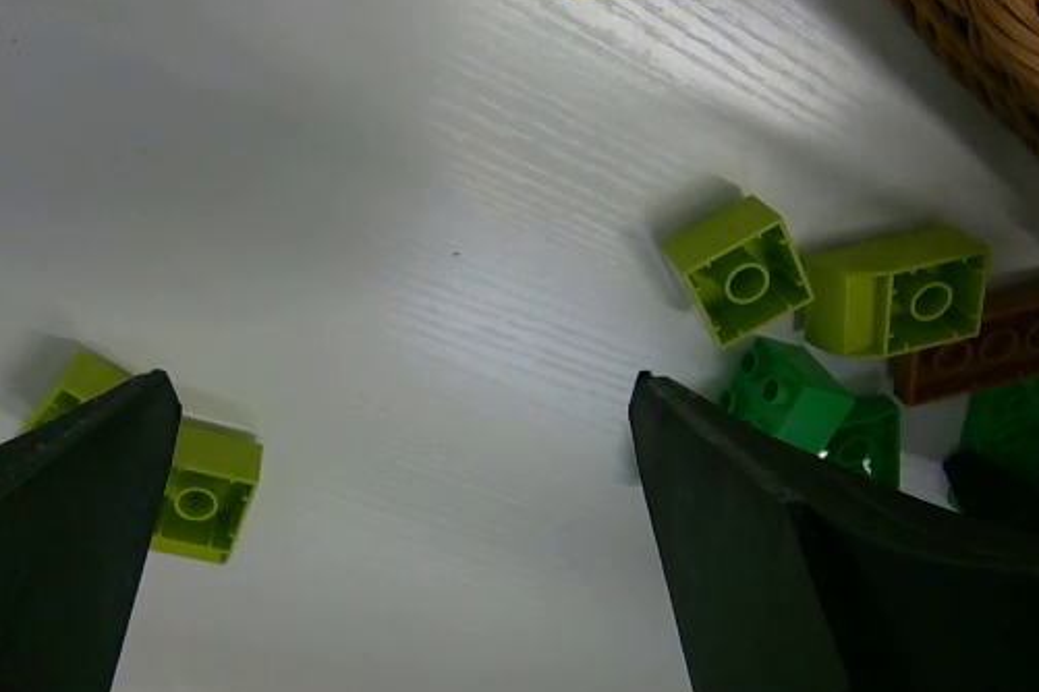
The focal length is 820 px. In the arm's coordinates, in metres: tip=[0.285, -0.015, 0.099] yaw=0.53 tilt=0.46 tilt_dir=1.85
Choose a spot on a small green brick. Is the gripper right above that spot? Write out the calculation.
Small green brick: pixel (735, 257)
Where the gripper would land: (371, 219)
Offset right in the picture ≈ 0.104 m
Offset up in the picture ≈ -0.011 m
Picture right, in the arm's axes = (cos(yaw), sin(yaw)) = (cos(0.53), sin(0.53)) = (0.863, 0.506)
Picture up, in the arm's axes = (-sin(yaw), cos(yaw)) = (-0.506, 0.863)
Move = offset right × picture right + offset up × picture up = 0.104 × (0.863, 0.506) + (-0.011) × (-0.506, 0.863) = (0.095, 0.043) m
Target = tip + move = (0.285, -0.015) + (0.095, 0.043) = (0.380, 0.028) m
Distance to move = √(0.095² + 0.043²) = 0.104 m
Lined up (within 0.02 m)? 0.104 ≥ 0.02, so no
